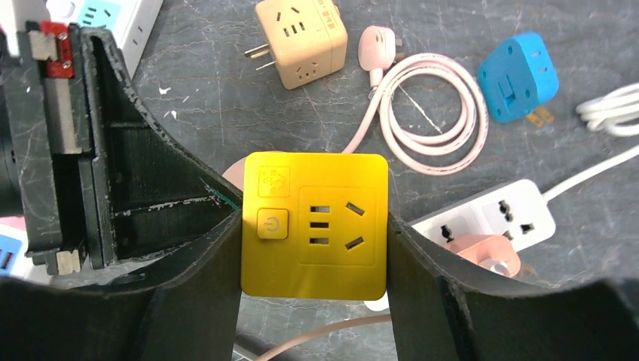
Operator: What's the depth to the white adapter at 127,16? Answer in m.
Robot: It's about 0.276 m away.
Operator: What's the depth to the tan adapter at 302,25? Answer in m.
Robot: It's about 0.243 m away.
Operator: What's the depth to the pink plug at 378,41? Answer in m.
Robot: It's about 0.277 m away.
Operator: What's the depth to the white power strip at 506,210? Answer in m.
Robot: It's about 0.252 m away.
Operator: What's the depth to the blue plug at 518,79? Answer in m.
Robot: It's about 0.247 m away.
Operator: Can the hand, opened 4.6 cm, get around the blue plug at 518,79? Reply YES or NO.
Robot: NO
